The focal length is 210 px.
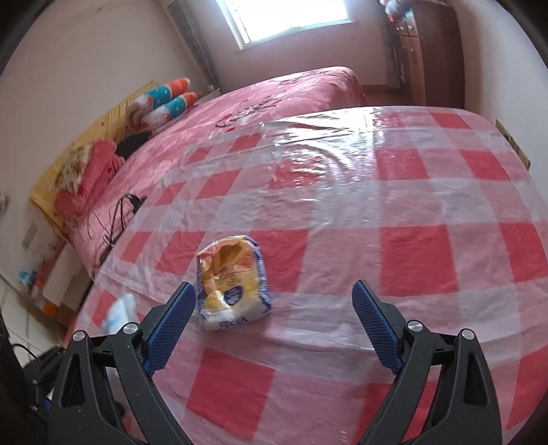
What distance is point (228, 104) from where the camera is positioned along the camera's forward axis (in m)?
1.16

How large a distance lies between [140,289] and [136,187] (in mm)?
815

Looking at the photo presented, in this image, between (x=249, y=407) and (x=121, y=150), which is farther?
(x=121, y=150)

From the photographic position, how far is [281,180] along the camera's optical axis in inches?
9.16

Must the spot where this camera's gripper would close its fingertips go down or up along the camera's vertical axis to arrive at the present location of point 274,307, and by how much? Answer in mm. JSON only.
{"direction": "down", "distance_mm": 20}

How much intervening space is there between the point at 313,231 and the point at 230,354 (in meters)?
0.12

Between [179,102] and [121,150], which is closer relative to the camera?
[121,150]

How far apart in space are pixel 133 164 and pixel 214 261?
1441mm

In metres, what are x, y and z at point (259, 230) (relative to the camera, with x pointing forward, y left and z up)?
(0.193, 0.015, -0.004)

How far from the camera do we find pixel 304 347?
0.11m

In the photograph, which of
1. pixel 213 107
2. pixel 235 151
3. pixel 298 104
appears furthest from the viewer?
pixel 213 107

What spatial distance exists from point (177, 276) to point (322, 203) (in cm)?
15.8

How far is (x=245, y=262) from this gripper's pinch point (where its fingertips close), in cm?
4.0

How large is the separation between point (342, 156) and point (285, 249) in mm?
131

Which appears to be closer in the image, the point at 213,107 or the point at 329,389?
the point at 329,389

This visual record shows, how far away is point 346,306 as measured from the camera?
12.2 centimetres

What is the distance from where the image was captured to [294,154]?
0.26 m

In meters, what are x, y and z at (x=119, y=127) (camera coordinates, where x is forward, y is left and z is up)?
(1.555, 1.608, 1.023)

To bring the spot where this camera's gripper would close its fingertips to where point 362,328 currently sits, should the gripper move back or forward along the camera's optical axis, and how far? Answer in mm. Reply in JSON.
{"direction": "back", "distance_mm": 21}

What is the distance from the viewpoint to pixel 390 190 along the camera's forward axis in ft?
0.55

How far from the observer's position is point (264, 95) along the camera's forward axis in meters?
0.97

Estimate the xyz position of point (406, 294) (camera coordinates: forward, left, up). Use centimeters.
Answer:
(11.0, -8.3, -4.3)

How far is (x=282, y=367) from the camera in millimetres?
109

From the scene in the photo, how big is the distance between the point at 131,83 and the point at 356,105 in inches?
94.41

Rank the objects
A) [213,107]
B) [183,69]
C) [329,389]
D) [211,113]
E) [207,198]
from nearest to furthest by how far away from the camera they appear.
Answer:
[329,389] → [207,198] → [211,113] → [213,107] → [183,69]

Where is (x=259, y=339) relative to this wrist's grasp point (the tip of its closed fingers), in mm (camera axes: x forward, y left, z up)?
(-3, 12, -39)

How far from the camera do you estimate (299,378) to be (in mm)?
101
